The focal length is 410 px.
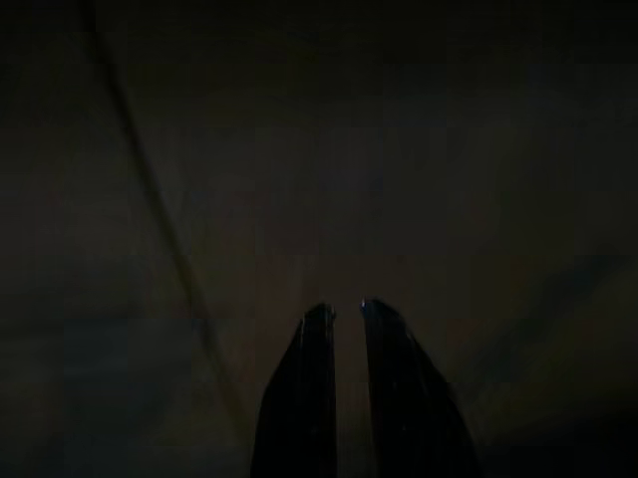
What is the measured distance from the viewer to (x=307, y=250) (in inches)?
11.17

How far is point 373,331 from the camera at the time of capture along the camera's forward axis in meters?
0.093

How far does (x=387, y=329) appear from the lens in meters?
0.090

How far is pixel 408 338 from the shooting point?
8.8 centimetres
